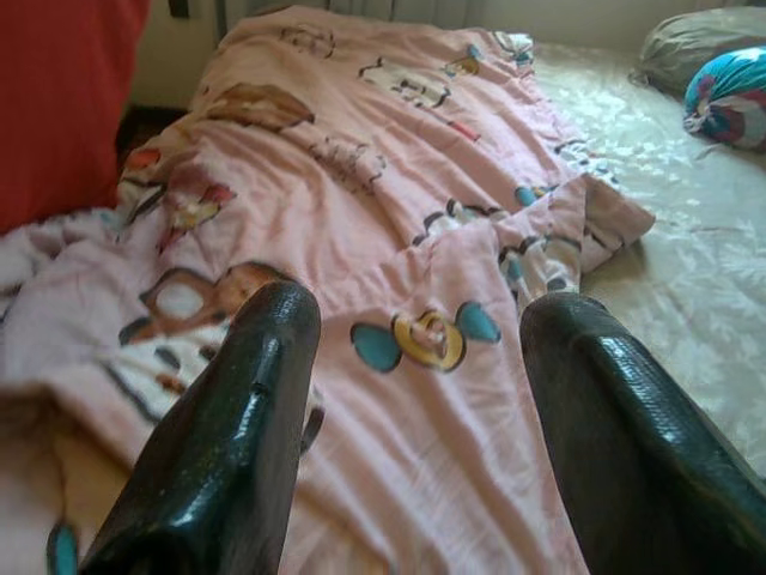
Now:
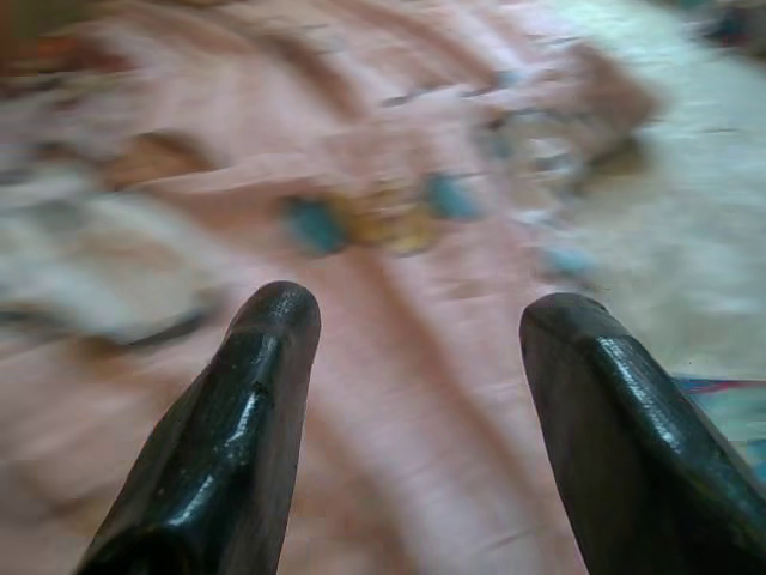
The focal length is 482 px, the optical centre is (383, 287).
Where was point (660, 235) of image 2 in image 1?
[652, 337]
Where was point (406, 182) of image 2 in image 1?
[445, 308]
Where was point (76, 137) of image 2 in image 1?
[194, 260]
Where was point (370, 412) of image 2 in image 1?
[421, 497]
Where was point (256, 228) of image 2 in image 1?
[336, 348]
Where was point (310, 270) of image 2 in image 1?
[376, 383]
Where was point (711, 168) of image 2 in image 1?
[704, 268]
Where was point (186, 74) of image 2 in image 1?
[269, 198]
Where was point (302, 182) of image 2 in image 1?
[367, 309]
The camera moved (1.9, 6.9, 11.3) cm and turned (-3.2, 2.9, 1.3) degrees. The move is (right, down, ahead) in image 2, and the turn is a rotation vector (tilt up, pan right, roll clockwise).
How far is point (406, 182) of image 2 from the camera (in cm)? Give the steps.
Match in image 1: (445, 308)
Lens distortion: small
With the camera's turn undone = (445, 308) rotated by (3.2, -2.9, -1.3) degrees = (420, 280)
Disparity in y = 280 - 182 = 98 px
Pixels from centre = 280 - 287 = -7 px
Depth = (focal length * move down - pixels from centre * move ahead) / disparity = (482 * 6.9 - (-7) * 11.3) / 98 = (3325.8 - (-79.1)) / 98 = 3404.9 / 98 = 34.7 cm
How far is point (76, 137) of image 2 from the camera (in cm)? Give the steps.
Match in image 1: (194, 260)
Lens distortion: small
With the camera's turn undone = (194, 260) rotated by (3.2, -2.9, -1.3) degrees = (163, 237)
Disparity in y = 237 - 137 = 100 px
Pixels from centre = 237 - 287 = -50 px
Depth = (focal length * move down - pixels from centre * move ahead) / disparity = (482 * 6.9 - (-50) * 11.3) / 100 = (3325.8 - (-565)) / 100 = 3890.8 / 100 = 38.9 cm
